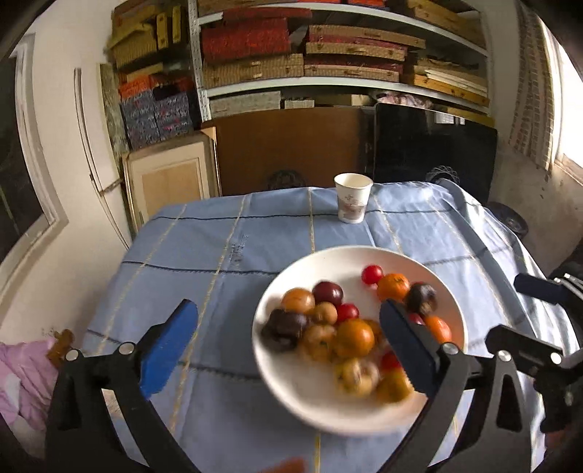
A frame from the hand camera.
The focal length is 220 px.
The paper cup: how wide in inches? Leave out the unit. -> 2.3
